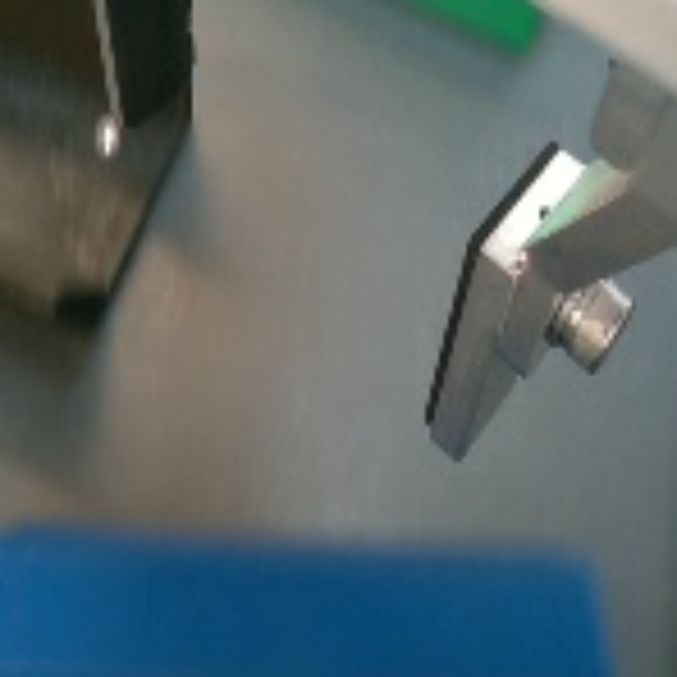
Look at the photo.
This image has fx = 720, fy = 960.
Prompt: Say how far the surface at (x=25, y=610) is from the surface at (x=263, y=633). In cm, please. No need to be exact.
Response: Roughly 6 centimetres.

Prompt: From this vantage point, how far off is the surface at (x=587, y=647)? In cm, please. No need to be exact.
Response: About 17 centimetres.

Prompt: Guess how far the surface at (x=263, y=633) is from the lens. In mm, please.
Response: Estimated at 164 millimetres.

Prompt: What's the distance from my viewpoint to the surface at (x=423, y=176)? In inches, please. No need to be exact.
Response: 12 inches or so.

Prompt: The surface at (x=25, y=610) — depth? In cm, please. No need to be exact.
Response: The surface at (x=25, y=610) sits about 16 centimetres away.

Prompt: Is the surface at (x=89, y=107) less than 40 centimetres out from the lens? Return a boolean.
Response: true

